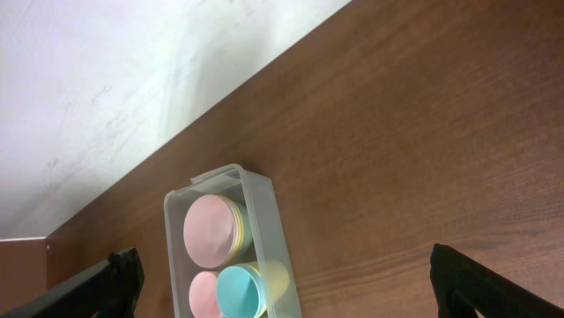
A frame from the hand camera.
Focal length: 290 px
Query: Which horizontal and vertical shift centers the end effector on the blue cup near (x=240, y=287)? Use centimetres. Roughly is fine. Return JSON. Use signs: + is right and up.
Result: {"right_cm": -6, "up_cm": -26}
Query: From the fingertips, how would one move along the gripper's axes to arrive at the pink cup near (x=206, y=303)? Use centimetres. Roughly is fine. Return JSON. Count right and up and forward as positive.
Result: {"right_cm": -12, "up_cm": -32, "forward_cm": 24}
Query: Is the fingertip distance to the container near (x=232, y=182) shorter than 60 centimeters? Return JSON.
Result: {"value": true}
Query: depth of the blue cup near (x=240, y=287)
Use centimetres. Roughly is fine. Return JSON.
Result: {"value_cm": 40}
